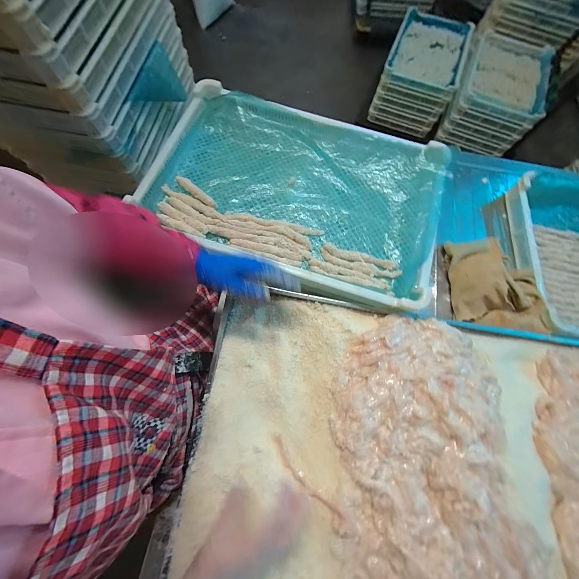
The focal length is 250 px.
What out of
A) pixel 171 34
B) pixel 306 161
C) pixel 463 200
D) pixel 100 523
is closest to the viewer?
pixel 100 523

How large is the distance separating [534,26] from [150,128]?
7.070 feet

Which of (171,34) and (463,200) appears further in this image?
(171,34)

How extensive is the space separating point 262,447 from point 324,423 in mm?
105

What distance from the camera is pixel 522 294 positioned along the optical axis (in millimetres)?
515

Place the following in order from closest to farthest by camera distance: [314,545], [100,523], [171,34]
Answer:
[100,523], [314,545], [171,34]

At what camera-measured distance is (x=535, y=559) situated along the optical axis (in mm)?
304

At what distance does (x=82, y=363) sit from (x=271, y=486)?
32.6 centimetres

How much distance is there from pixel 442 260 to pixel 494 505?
454 millimetres

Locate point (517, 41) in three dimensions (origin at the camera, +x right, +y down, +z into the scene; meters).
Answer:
(1.352, -1.474, 1.462)

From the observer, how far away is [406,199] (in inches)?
21.35

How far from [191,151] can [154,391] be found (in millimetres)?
534

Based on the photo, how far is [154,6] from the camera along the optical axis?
666mm

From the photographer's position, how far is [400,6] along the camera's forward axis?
5.841ft

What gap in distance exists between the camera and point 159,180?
528 millimetres

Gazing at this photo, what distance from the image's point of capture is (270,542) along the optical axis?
0.961 ft

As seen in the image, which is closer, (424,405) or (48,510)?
(48,510)

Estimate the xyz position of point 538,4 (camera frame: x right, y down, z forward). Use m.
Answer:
(1.332, -1.528, 1.319)

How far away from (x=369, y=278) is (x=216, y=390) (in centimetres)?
34.4

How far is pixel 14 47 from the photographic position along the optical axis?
0.466m

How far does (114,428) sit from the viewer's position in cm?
20.0

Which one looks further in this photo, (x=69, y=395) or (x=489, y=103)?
(x=489, y=103)

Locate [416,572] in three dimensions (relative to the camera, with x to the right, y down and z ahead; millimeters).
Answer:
(155, 346, 301)
